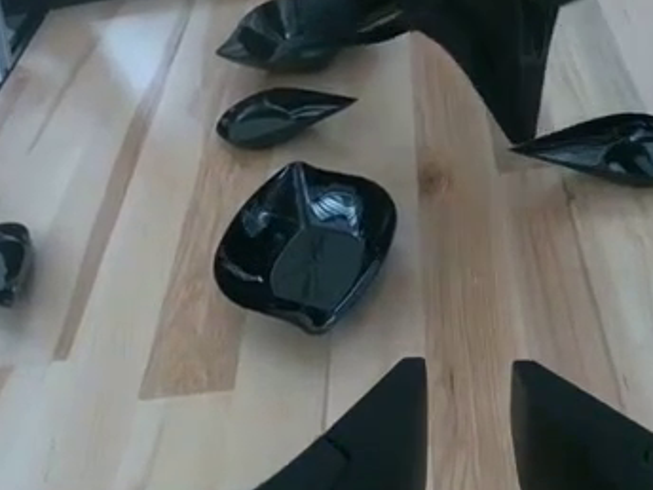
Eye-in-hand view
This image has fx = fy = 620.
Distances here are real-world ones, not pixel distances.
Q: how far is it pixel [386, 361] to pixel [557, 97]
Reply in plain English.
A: ~19.9 centimetres
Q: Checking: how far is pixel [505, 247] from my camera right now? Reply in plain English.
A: Depth: 29.3 centimetres.
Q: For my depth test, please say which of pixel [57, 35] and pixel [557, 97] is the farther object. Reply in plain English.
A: Pixel [57, 35], by depth.
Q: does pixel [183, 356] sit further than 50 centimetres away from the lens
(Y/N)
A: N.
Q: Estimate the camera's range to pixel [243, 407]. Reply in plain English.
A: Around 27.4 centimetres.
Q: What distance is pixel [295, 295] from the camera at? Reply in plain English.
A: The depth is 28.6 centimetres.
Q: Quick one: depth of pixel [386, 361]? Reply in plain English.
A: Pixel [386, 361] sits about 27.0 centimetres away.
